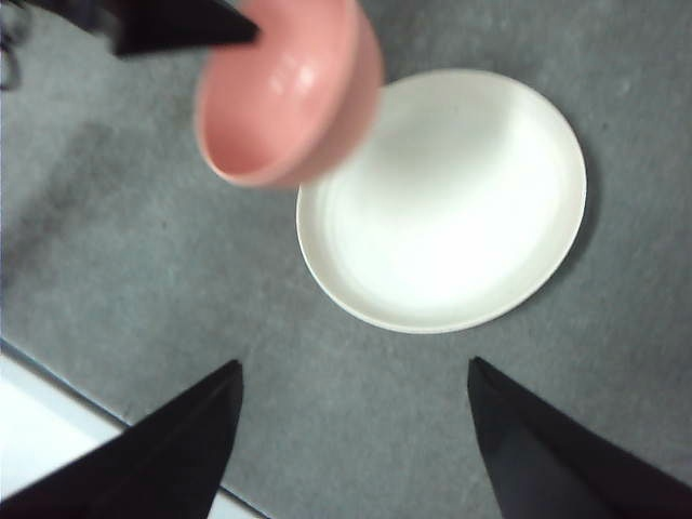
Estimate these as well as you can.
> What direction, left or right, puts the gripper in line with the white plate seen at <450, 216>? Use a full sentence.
In this image, the white plate seen at <450, 216> sits on the gripper's right.
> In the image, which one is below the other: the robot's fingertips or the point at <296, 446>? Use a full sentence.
In the image, the point at <296, 446> is below the robot's fingertips.
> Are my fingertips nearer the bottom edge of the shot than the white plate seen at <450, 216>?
Yes.
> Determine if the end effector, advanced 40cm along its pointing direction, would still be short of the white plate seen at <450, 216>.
No.
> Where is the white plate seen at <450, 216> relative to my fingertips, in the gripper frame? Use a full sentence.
In the gripper's frame, the offset from the fingertips to the white plate seen at <450, 216> is 6.9cm to the right, 2.8cm down and 23.7cm forward.
